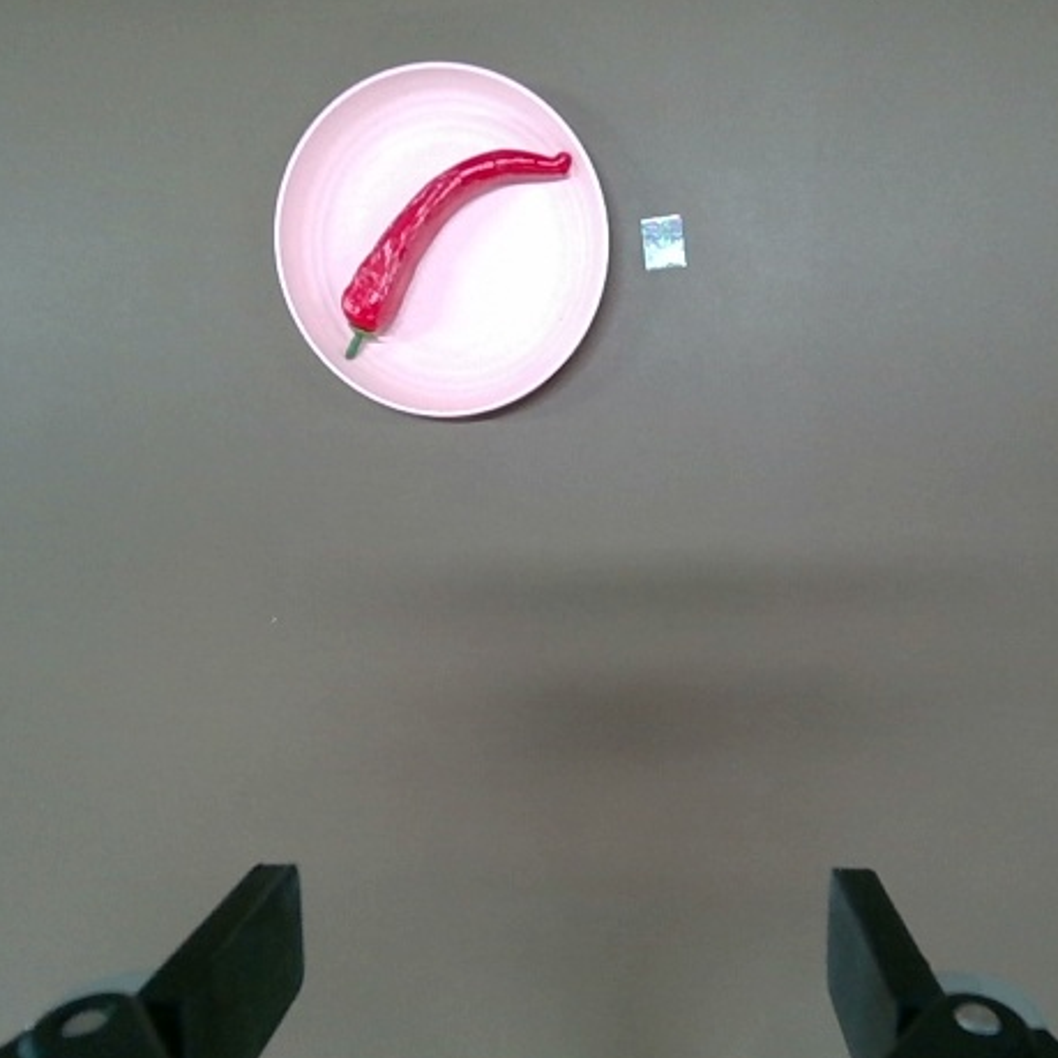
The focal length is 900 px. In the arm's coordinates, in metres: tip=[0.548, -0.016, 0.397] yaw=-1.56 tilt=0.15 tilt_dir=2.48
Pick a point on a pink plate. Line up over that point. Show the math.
Pink plate: at (503, 298)
Going straight down, the gripper lands at: (668, 516)
Gap right in the image ≈ -0.098 m
Gap up in the image ≈ 0.135 m
Image right, in the arm's axes = (cos(yaw), sin(yaw)) = (cos(-1.56), sin(-1.56)) = (0.011, -1.000)
Image up, in the arm's axes = (-sin(yaw), cos(yaw)) = (1.000, 0.011)
Move = gap right × image right + gap up × image up = -0.098 × (0.011, -1.000) + 0.135 × (1.000, 0.011) = (0.134, 0.099) m
Goal = tip + move = (0.548, -0.016) + (0.134, 0.099) = (0.682, 0.083) m
Length of the move = √(0.134² + 0.099²) = 0.167 m
Lined up already (within 0.02 m)? 0.167 ≥ 0.02, so no
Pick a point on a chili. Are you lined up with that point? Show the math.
Chili: at (369, 303)
Going straight down, the gripper lands at: (668, 516)
Gap right in the image ≈ -0.173 m
Gap up in the image ≈ 0.133 m
Image right, in the arm's axes = (cos(yaw), sin(yaw)) = (cos(-1.56), sin(-1.56)) = (0.011, -1.000)
Image up, in the arm's axes = (-sin(yaw), cos(yaw)) = (1.000, 0.011)
Move = gap right × image right + gap up × image up = -0.173 × (0.011, -1.000) + 0.133 × (1.000, 0.011) = (0.131, 0.174) m
Goal = tip + move = (0.548, -0.016) + (0.131, 0.174) = (0.679, 0.158) m
Length of the move = √(0.131² + 0.174²) = 0.218 m
Lined up (within 0.02 m)? 0.218 ≥ 0.02, so no
